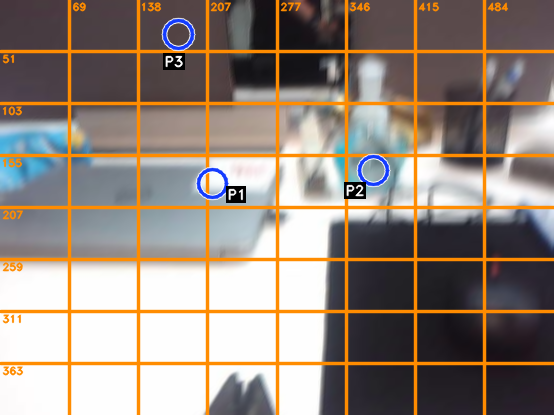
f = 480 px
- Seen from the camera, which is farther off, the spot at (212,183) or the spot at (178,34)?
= spot at (178,34)
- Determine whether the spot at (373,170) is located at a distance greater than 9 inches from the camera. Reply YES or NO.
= YES
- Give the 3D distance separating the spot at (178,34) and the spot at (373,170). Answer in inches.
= 16.5
